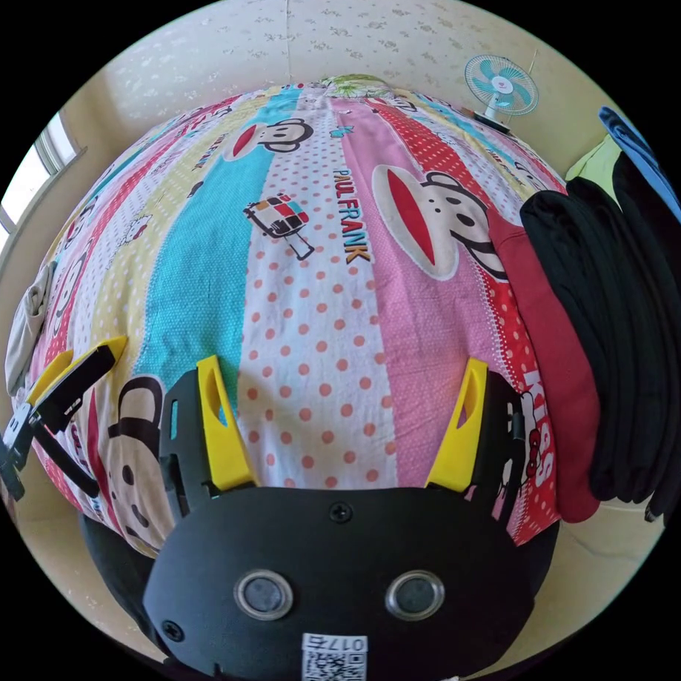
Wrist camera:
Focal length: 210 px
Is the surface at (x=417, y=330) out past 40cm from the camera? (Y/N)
N.
